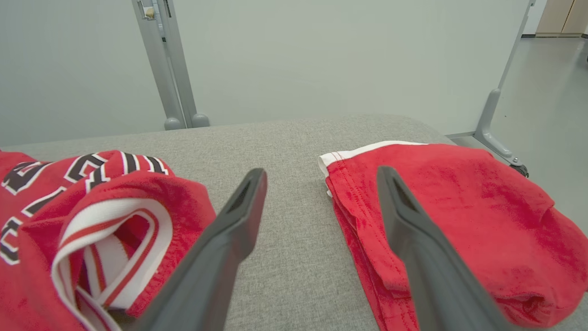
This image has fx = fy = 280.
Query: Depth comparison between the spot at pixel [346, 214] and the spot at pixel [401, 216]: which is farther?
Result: The spot at pixel [346, 214].
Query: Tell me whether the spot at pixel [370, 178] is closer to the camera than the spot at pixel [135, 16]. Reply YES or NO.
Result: YES.
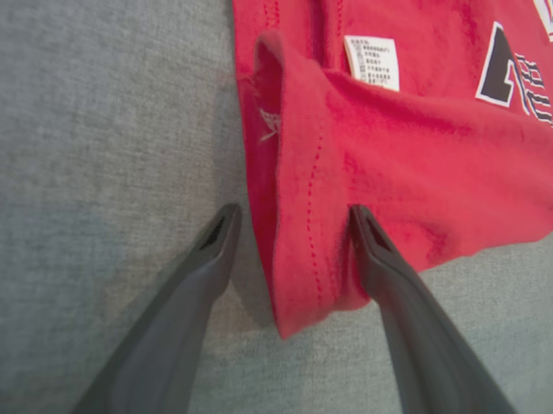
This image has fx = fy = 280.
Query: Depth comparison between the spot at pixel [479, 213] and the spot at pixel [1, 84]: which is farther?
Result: The spot at pixel [479, 213].
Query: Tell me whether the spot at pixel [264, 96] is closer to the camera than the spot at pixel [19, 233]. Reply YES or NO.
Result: NO.
